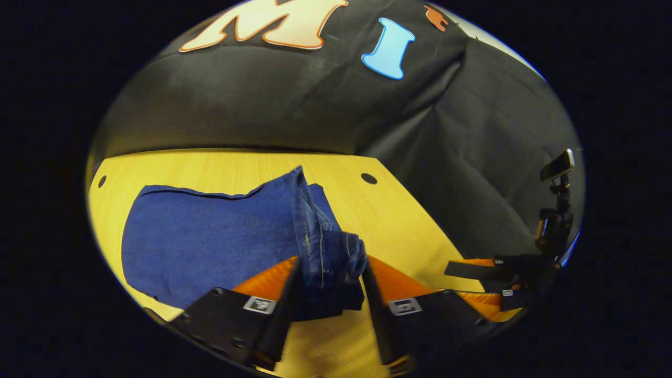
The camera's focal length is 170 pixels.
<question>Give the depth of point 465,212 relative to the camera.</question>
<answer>Roughly 482 millimetres.</answer>
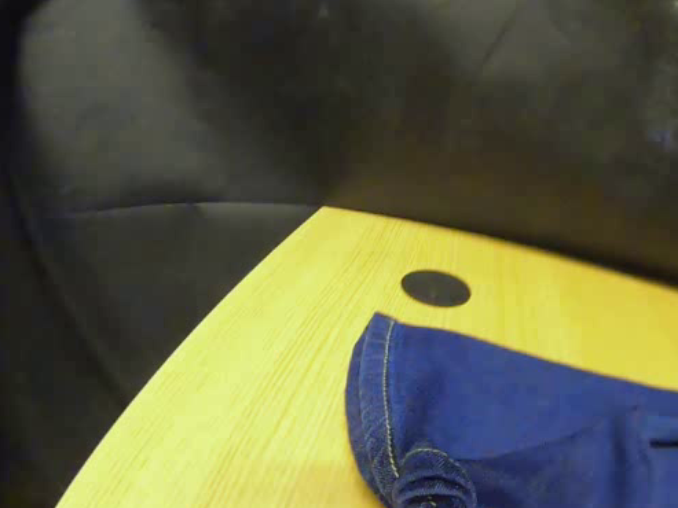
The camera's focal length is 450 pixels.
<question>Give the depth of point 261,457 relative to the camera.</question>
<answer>Roughly 170 millimetres.</answer>
